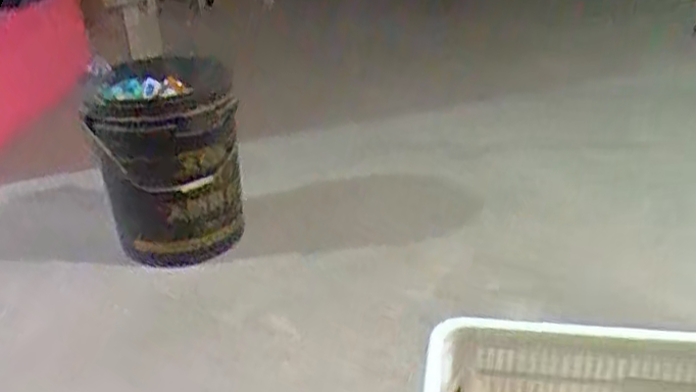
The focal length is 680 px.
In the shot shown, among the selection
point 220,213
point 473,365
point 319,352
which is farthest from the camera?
point 220,213

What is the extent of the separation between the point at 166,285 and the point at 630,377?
1022mm

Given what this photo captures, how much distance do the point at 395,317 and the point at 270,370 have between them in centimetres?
27.2

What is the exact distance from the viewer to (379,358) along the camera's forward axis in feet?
4.276

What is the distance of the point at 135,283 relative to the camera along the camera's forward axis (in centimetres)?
155.8

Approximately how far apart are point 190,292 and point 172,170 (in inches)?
10.61

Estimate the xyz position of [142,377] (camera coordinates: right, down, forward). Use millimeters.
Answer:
(-448, 394, 1477)

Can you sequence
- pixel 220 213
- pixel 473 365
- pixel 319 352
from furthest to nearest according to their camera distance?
pixel 220 213, pixel 319 352, pixel 473 365

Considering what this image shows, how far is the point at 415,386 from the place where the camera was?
4.078 ft

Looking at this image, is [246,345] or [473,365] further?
[246,345]

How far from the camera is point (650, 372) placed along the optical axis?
31.55 inches

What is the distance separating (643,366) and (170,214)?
0.998 meters

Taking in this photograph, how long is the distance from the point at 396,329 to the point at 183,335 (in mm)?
467

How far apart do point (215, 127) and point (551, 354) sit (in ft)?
2.911

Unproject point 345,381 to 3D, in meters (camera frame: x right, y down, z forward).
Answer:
(-0.005, 0.347, 1.270)

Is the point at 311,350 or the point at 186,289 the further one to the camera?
the point at 186,289

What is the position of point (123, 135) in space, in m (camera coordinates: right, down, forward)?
(-0.469, -0.127, 1.421)

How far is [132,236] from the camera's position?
154.3cm

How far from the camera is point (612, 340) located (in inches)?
31.04

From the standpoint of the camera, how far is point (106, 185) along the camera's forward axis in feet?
4.889

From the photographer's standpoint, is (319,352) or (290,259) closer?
(319,352)

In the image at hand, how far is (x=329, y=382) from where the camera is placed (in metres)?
1.276

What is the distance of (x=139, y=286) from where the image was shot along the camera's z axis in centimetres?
155.4
